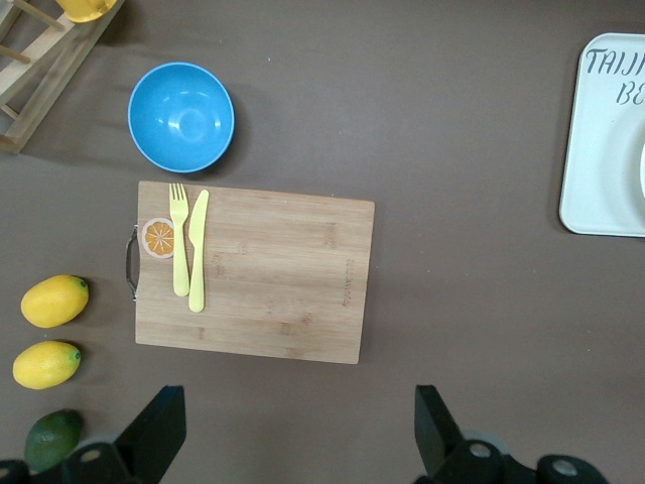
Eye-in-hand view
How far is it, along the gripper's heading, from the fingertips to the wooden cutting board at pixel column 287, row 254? 389 mm
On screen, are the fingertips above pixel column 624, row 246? no
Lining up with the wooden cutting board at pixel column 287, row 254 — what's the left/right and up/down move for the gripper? left 44 mm / up 16 mm
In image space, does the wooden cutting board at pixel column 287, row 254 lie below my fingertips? no
